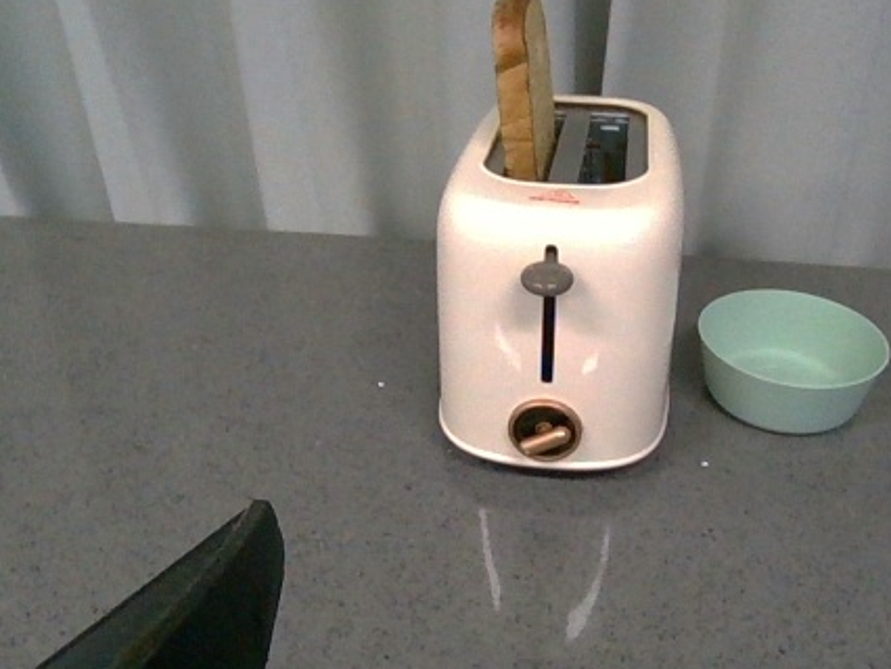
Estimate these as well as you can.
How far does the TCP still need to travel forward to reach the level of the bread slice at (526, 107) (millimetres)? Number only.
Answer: 367
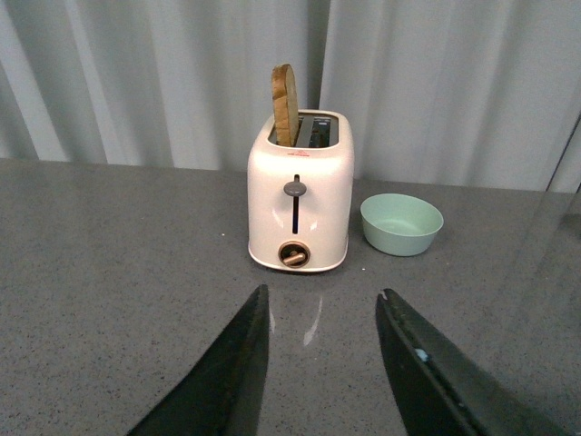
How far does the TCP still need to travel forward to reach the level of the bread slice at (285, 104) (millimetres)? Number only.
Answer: 369
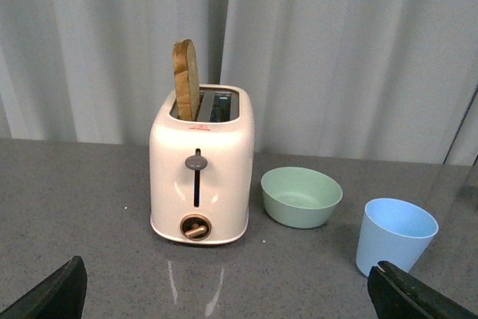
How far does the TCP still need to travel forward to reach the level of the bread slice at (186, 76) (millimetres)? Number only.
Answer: 366
